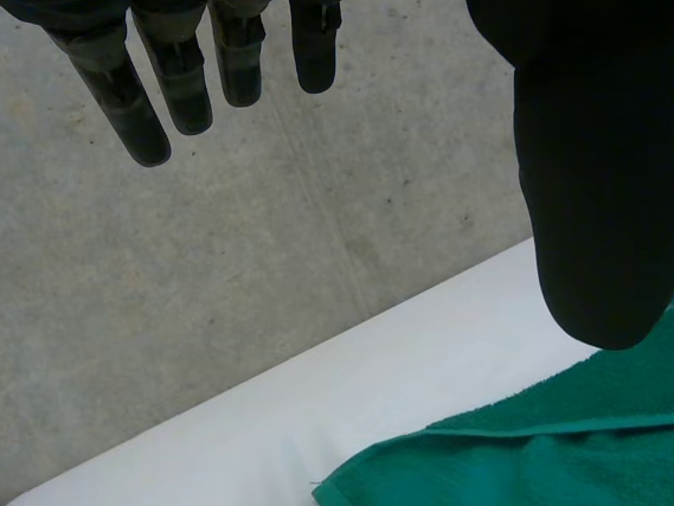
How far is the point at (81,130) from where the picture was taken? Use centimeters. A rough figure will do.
57
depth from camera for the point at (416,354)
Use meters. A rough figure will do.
0.55
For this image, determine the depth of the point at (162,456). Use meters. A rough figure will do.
0.55
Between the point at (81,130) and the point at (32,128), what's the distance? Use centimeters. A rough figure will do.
5
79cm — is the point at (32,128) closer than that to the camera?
Yes.
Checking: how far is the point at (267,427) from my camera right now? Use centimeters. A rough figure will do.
54
